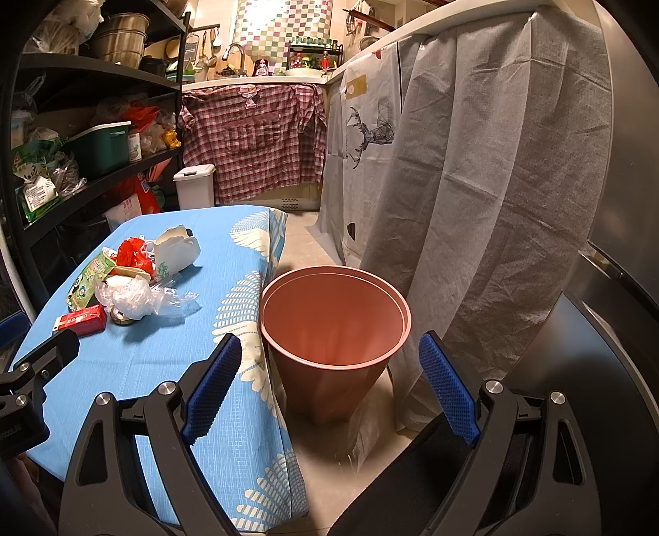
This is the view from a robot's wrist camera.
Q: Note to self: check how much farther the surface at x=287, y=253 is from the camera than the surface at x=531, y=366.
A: 93.0 cm
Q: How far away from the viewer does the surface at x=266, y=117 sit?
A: 114.9 cm
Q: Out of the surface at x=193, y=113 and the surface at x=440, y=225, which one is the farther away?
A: the surface at x=193, y=113
